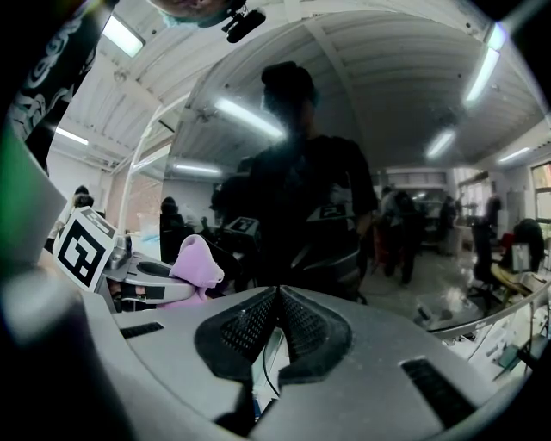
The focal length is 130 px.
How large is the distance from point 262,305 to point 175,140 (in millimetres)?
484

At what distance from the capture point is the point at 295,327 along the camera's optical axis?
0.080 m

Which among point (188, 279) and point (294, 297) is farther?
point (188, 279)

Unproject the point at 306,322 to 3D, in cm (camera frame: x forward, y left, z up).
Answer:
(7.2, -1.8, -6.7)

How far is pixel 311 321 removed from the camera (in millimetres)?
68

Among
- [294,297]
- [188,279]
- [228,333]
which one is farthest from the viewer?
[188,279]

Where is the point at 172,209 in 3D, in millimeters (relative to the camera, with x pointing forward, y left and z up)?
(276, 270, 29)

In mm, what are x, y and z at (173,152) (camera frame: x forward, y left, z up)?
(295, 312, 205)

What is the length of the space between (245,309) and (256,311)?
0.014 metres

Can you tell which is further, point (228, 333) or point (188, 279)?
point (188, 279)

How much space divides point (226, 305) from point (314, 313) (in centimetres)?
5.3

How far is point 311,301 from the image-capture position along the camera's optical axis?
0.076m

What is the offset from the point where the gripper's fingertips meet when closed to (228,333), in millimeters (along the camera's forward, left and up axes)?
(-53, 20, -7)

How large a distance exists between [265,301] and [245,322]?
0.025 meters

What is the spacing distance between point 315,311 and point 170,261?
37.9 cm

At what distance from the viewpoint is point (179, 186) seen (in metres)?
0.268

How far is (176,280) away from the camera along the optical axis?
0.147m

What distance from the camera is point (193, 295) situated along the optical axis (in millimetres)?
159

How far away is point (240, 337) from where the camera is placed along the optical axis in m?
0.060

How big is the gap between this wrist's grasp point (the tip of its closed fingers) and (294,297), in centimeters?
2.8

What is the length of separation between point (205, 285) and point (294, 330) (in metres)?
0.121

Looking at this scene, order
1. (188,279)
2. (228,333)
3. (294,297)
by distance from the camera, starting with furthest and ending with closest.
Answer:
(188,279) > (294,297) > (228,333)

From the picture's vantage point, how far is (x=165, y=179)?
0.985 feet

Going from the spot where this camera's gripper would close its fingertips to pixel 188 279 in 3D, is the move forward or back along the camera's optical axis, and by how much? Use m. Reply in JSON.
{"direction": "forward", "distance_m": 0.041}

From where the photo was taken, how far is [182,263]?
0.505 feet
